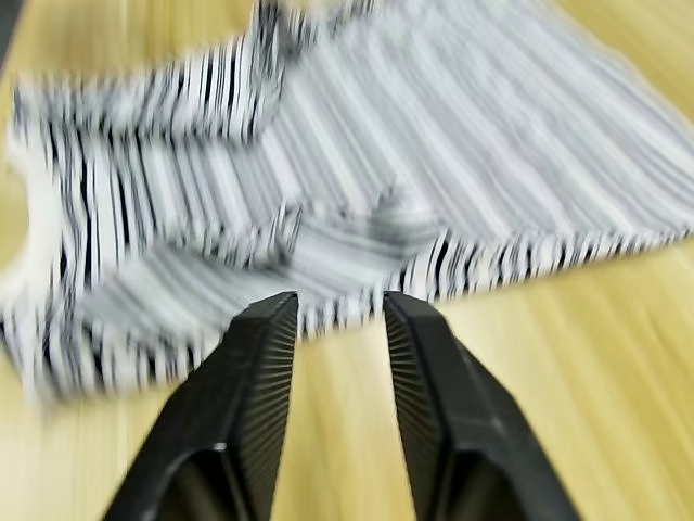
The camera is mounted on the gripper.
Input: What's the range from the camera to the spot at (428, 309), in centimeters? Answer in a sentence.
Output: The depth of the spot at (428, 309) is 7.9 cm.
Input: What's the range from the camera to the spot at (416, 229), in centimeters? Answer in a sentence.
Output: The depth of the spot at (416, 229) is 19.3 cm.
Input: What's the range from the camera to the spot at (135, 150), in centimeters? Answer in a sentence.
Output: The depth of the spot at (135, 150) is 21.4 cm.
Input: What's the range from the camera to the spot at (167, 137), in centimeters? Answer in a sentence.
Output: The depth of the spot at (167, 137) is 22.0 cm.
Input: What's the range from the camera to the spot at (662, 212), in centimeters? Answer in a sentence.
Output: The depth of the spot at (662, 212) is 20.5 cm.
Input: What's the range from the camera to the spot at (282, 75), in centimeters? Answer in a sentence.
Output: The depth of the spot at (282, 75) is 25.4 cm.
